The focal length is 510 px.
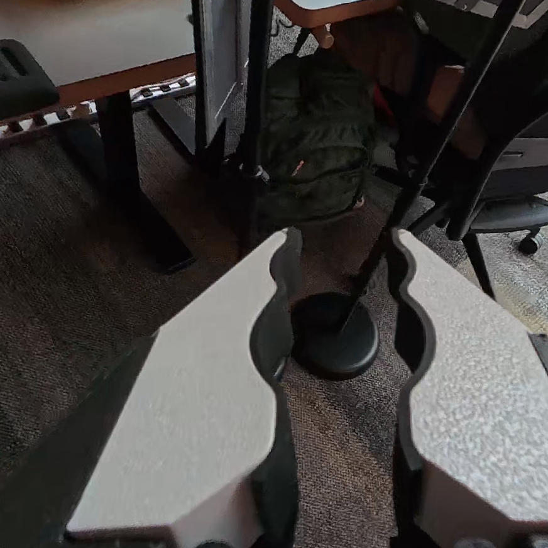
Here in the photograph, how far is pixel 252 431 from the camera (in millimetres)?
77

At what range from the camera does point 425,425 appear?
7.4 centimetres

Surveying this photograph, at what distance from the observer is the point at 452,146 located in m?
1.11

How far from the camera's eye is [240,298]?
0.11 m

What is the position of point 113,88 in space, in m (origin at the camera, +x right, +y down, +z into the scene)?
(-0.198, -0.244, 0.706)

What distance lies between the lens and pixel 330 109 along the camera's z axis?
0.96 m

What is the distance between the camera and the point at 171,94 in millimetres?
1690

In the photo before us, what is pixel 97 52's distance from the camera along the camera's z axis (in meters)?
0.70

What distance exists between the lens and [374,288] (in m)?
1.41

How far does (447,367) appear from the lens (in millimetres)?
83
